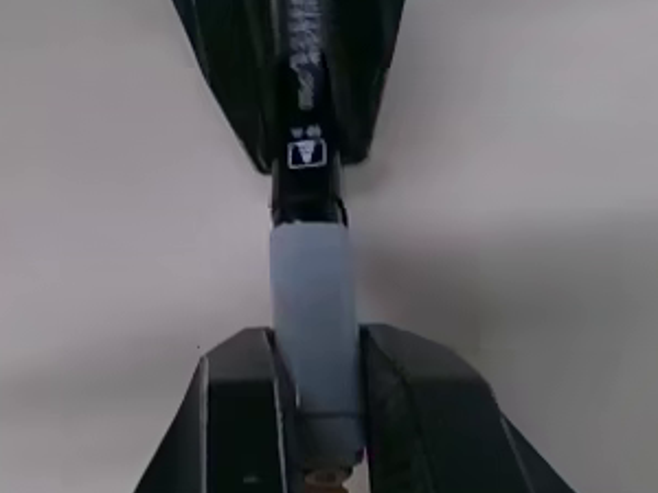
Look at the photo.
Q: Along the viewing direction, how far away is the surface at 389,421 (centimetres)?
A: roughly 8 cm
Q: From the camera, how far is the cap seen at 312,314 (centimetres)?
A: roughly 10 cm
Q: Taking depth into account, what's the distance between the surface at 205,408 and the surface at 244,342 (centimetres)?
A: roughly 2 cm
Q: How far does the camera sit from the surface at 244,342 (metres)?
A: roughly 0.09 m
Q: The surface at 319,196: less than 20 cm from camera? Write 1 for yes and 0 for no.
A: 1
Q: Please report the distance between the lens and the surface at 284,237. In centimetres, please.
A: roughly 10 cm
